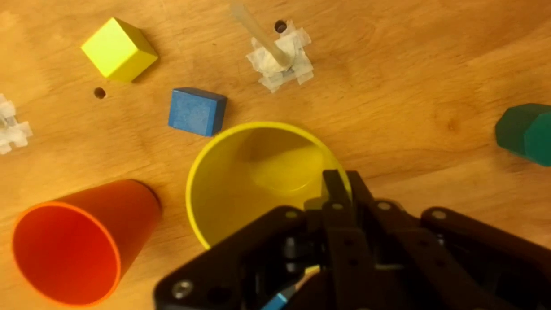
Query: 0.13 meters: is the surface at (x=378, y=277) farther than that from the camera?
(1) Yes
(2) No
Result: 2
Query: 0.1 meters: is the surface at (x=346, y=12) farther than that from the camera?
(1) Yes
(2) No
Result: 1
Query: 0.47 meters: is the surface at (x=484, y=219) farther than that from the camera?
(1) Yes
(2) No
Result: 2
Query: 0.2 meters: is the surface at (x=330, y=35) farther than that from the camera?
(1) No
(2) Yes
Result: 2
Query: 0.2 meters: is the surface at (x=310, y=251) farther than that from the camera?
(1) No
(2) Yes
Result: 1
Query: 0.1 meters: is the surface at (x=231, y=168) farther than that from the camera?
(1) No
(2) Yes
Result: 2
